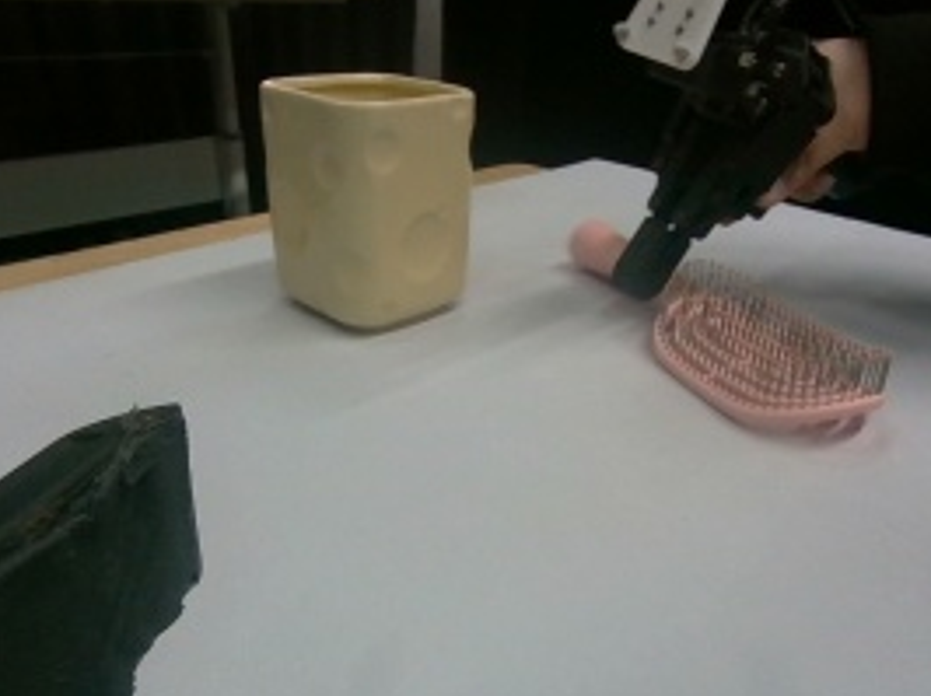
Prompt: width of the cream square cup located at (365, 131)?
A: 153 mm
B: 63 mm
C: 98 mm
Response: C

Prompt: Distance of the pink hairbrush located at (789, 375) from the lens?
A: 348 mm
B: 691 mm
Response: A

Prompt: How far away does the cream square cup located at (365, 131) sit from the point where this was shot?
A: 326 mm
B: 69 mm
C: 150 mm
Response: A

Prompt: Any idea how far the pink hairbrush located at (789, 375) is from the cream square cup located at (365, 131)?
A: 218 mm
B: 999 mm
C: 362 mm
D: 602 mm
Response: A

